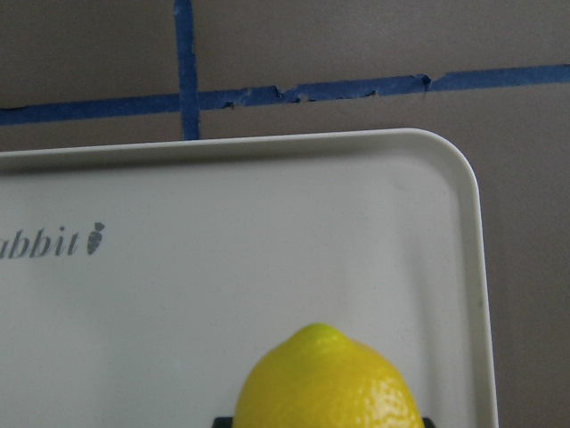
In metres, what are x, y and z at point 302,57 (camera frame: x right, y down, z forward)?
(0.009, -0.084, 0.223)

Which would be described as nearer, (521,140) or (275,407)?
(275,407)

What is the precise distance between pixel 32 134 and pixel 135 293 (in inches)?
4.06

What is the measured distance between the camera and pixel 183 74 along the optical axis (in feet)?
0.732

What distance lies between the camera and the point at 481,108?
0.722ft

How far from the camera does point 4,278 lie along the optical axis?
0.707ft

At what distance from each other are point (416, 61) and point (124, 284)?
196 mm

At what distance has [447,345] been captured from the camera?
21.1 centimetres

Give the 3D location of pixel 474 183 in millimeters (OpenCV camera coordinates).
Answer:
(96, -15, 210)

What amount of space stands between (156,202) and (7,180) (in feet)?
0.265

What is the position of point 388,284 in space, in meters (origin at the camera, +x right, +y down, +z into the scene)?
(0.053, 0.037, 0.213)

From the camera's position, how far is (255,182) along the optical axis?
0.217 m

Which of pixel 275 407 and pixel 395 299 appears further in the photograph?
pixel 395 299

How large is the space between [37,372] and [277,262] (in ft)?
0.446

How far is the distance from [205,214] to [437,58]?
0.150 m

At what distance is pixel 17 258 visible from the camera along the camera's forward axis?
216mm

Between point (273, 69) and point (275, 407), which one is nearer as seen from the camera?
point (275, 407)

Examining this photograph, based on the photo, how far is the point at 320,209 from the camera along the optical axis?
21.6 centimetres

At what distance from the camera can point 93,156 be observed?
21.5cm

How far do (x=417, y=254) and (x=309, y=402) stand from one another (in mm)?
112

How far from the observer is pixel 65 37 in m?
0.225
